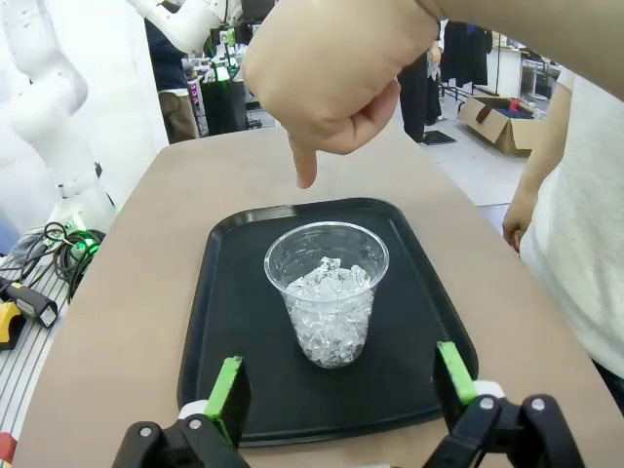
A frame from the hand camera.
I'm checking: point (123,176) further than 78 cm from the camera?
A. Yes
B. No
A. Yes
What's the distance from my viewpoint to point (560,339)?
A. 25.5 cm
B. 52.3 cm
A. 25.5 cm
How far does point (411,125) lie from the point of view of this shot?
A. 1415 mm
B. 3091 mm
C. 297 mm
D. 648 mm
B. 3091 mm
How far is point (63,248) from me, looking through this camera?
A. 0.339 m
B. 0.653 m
B. 0.653 m
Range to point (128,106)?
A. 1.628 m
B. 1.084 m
A. 1.628 m
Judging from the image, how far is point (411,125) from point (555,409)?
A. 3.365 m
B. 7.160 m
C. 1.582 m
A. 3.365 m
